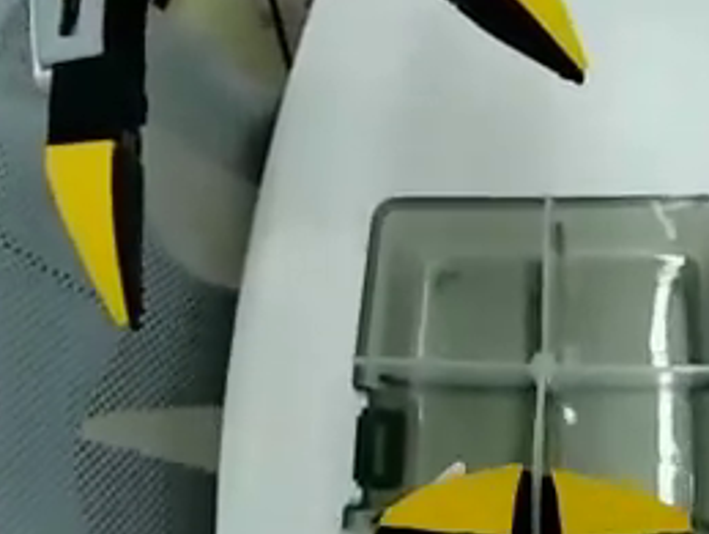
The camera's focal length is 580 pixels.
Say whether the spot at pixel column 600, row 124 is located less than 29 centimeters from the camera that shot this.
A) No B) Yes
B)

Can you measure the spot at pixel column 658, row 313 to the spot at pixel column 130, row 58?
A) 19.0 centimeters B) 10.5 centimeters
A)

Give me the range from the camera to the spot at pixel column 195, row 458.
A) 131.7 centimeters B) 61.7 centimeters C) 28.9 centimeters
C)

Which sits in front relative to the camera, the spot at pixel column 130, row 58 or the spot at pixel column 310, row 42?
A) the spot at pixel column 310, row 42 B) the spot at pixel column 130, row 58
B)

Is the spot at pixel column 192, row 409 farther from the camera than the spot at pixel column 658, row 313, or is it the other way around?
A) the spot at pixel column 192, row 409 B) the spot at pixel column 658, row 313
A)

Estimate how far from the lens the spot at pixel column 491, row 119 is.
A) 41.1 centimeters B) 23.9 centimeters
B)

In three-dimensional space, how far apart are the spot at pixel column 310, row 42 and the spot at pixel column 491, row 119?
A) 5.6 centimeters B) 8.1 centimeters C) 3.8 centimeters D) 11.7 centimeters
D)

